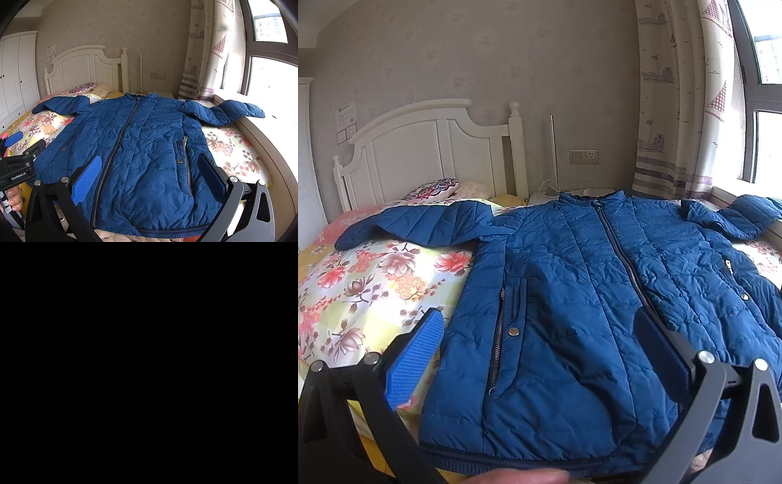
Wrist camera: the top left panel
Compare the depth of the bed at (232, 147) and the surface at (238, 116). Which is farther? surface at (238, 116)
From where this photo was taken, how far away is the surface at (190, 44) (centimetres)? 87.0
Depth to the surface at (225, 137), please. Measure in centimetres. 32.8
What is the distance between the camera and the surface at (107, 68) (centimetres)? 121.5
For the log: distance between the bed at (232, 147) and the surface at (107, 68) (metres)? 1.419
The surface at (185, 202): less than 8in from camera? yes
